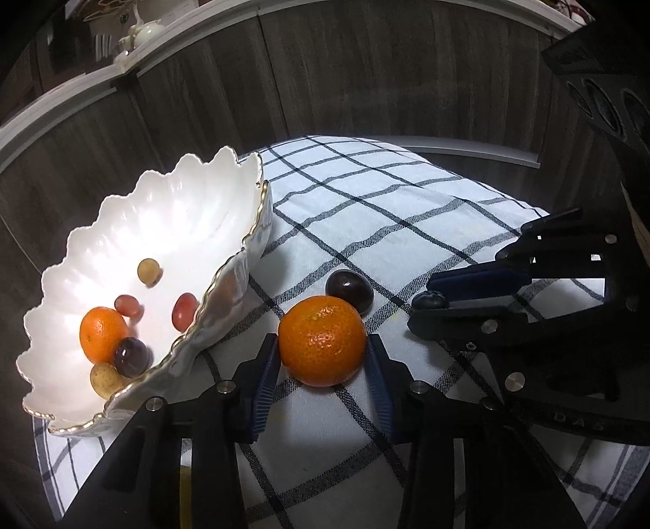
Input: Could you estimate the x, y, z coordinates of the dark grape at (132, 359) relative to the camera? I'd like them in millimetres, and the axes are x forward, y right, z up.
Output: (119, -120, -52)
